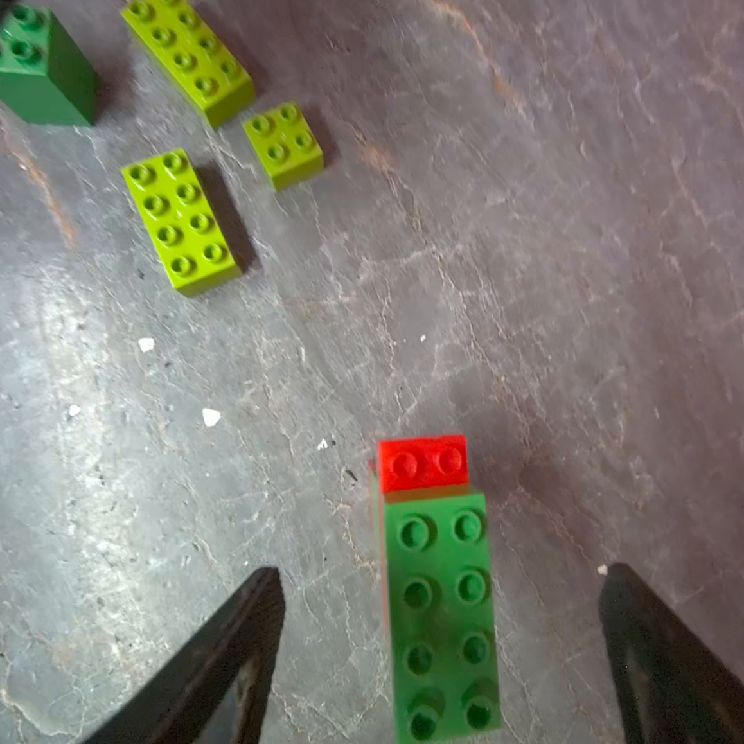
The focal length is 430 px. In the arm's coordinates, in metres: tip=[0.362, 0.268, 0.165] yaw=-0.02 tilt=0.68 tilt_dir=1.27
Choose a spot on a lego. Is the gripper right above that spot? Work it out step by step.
Lego: pixel (170, 30)
Going straight down, the gripper lands at: (413, 556)
Error right in the image ≈ -0.121 m
Error up in the image ≈ 0.229 m
Image right, in the arm's axes = (cos(yaw), sin(yaw)) = (cos(-0.02), sin(-0.02)) = (1.000, -0.020)
Image up, in the arm's axes = (-sin(yaw), cos(yaw)) = (0.020, 1.000)
Move = error right × image right + error up × image up = -0.121 × (1.000, -0.020) + 0.229 × (0.020, 1.000) = (-0.116, 0.231) m
New position = tip + move = (0.362, 0.268) + (-0.116, 0.231) = (0.246, 0.499) m
Distance to move = √((-0.116)² + 0.231²) = 0.258 m
Lined up (within 0.02 m)? 0.258 ≥ 0.02, so no
